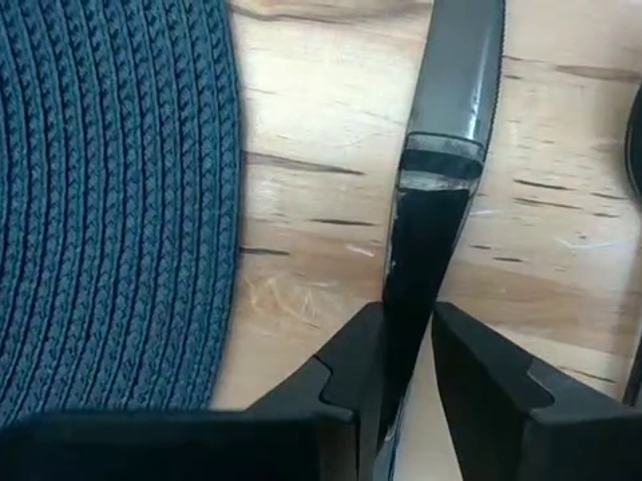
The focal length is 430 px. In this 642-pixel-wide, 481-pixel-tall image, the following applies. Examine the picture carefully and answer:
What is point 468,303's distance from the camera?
0.359ft

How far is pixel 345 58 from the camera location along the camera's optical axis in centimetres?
11.0

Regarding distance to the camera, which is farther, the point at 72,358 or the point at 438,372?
the point at 72,358

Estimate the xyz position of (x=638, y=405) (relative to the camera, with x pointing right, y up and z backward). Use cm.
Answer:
(8.2, -4.3, -10.3)

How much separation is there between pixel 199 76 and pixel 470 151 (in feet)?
0.231

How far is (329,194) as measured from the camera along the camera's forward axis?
11.2 cm

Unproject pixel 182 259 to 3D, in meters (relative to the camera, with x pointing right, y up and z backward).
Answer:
(-0.036, -0.005, -0.116)

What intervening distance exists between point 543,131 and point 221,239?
0.087m

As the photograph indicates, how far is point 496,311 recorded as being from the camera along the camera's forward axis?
10.9cm

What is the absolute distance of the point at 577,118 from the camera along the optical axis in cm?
10.4

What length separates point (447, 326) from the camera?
0.087 m

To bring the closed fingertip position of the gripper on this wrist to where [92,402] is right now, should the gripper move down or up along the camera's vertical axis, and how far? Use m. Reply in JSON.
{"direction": "down", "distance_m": 0.024}

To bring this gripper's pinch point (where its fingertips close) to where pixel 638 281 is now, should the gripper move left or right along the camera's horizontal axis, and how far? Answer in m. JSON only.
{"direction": "right", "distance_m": 0.061}

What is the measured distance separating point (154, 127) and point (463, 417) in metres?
0.099

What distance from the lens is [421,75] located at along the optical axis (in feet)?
0.345

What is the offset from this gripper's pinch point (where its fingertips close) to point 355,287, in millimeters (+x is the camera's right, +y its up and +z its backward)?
(-12, 7, -5)

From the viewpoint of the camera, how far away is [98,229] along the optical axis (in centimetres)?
11.7

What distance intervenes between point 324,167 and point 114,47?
0.203 ft

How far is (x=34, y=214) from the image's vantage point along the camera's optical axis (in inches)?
4.73

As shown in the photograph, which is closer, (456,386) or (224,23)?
(456,386)

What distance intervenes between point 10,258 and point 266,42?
0.289 ft

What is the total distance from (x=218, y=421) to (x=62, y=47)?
119 mm

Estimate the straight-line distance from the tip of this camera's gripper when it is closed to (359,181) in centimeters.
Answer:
3.7

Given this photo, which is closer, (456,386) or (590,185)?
(456,386)

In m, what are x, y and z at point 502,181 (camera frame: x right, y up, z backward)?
(0.046, 0.015, -0.107)
